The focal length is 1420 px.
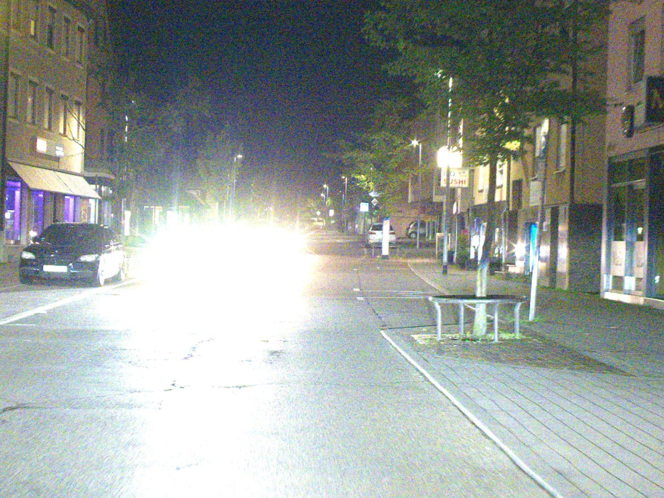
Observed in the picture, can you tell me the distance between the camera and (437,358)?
16.8m

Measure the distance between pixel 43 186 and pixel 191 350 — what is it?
1186 inches

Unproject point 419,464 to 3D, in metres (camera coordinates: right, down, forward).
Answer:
(0.59, 1.44, 9.59)

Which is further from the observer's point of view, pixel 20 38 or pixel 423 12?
pixel 20 38

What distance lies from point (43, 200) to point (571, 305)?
77.4ft

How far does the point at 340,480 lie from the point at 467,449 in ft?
5.42

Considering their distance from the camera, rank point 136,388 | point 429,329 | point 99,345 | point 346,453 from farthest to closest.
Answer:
point 429,329 > point 99,345 > point 136,388 > point 346,453

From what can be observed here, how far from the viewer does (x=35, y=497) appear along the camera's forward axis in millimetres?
8143

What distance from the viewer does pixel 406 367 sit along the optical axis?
16186 millimetres

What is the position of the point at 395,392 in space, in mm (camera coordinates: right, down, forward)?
(605, 1363, 13663)

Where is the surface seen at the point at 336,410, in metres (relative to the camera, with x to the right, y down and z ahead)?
(0.04, 1.39, 12.37)

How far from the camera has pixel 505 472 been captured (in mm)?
9377

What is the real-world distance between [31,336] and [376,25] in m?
6.21

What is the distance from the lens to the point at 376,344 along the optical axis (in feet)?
62.7

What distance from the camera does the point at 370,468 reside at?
9.40 m

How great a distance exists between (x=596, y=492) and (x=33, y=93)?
3933 cm

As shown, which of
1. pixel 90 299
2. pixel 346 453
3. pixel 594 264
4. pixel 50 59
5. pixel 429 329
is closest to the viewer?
pixel 346 453

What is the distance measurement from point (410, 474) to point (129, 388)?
505 centimetres

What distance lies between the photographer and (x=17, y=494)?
8254 mm

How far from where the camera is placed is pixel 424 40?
1916 cm

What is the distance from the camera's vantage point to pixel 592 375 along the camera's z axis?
14.8 meters

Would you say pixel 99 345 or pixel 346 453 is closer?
pixel 346 453

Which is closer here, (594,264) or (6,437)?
(6,437)
